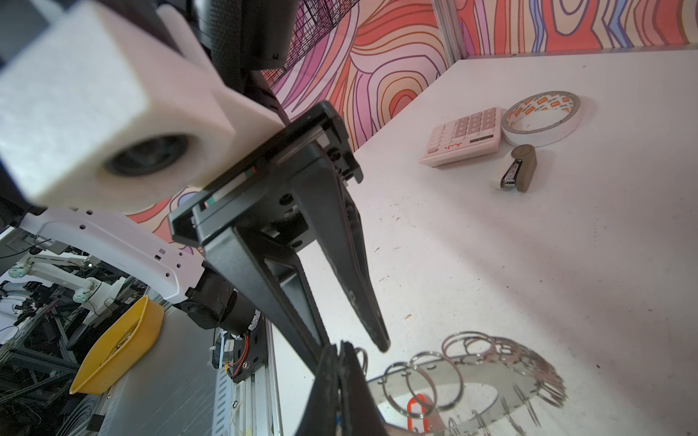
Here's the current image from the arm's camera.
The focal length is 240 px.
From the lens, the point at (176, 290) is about 364mm away.
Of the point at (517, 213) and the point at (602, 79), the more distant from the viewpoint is the point at (602, 79).
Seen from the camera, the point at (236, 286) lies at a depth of 109mm.
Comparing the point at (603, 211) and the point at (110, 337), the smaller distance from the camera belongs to the point at (603, 211).
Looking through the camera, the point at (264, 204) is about 115mm away.
